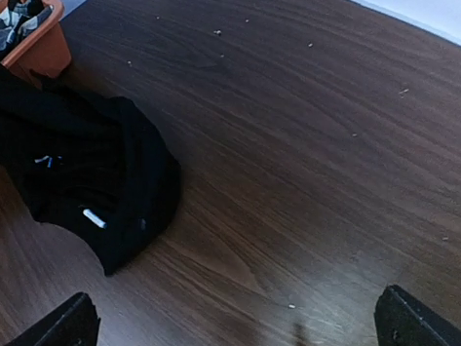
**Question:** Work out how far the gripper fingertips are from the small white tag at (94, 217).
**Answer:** 0.282 m.

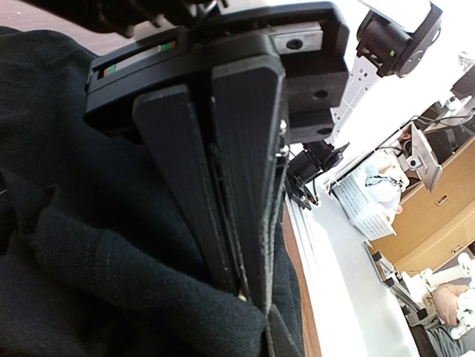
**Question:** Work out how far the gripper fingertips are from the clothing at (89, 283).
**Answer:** 0.064 m.

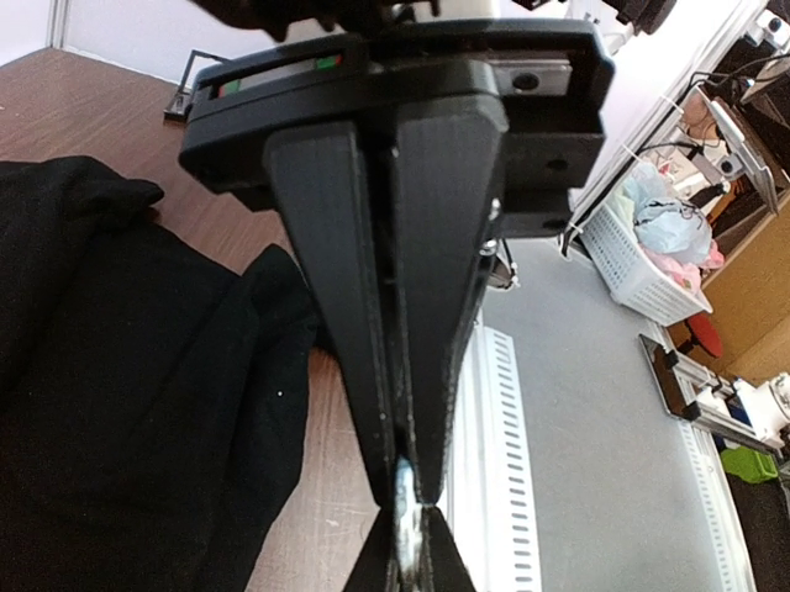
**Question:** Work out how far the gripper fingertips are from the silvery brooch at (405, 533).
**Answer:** 0.022 m.

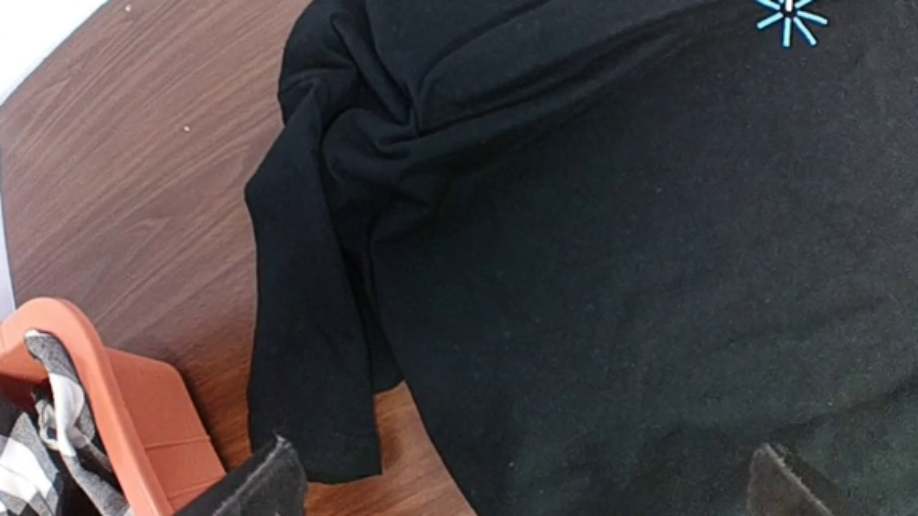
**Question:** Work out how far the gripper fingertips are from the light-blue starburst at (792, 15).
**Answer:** 0.310 m.

